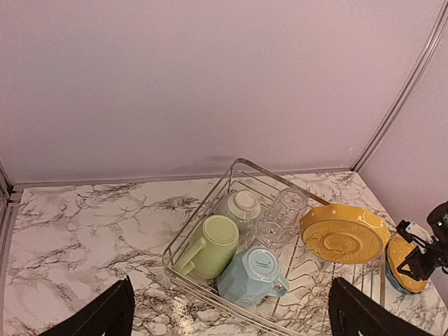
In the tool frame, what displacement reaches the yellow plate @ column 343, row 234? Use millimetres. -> Right 212 millimetres, then down 181 millimetres, then forward 250 millimetres
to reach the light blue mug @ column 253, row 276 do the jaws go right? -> Yes
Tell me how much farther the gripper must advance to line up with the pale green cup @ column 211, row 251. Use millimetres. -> 202 millimetres
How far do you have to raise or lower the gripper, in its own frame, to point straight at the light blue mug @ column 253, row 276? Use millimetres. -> Down 170 millimetres
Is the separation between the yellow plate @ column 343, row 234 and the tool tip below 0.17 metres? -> No
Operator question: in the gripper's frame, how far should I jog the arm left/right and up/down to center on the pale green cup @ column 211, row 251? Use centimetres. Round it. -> Left 3 centimetres, then down 17 centimetres
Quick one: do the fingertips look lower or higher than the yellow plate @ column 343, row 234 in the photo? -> Lower
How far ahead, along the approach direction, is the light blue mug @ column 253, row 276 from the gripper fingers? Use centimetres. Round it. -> 15 centimetres
